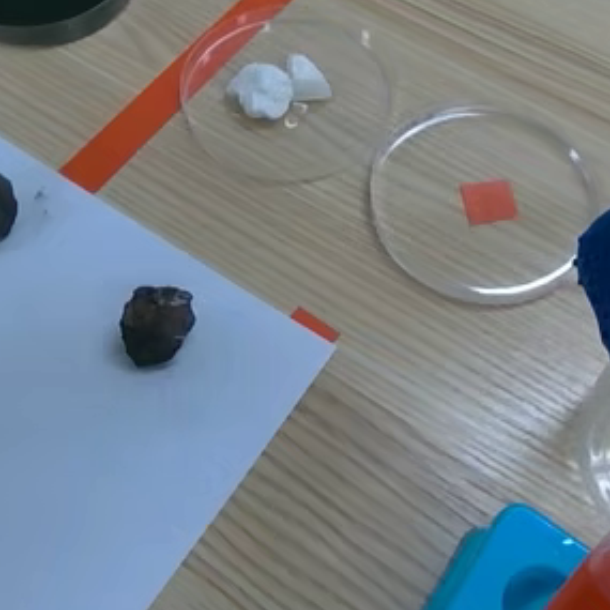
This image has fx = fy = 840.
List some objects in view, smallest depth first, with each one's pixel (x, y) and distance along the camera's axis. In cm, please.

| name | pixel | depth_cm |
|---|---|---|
| dark rock | [155, 322] | 28.8 |
| clear petri dish | [482, 204] | 33.9 |
| white chalk piece | [262, 90] | 35.1 |
| clear petri dish | [317, 140] | 35.4 |
| white plastic object | [309, 82] | 35.7 |

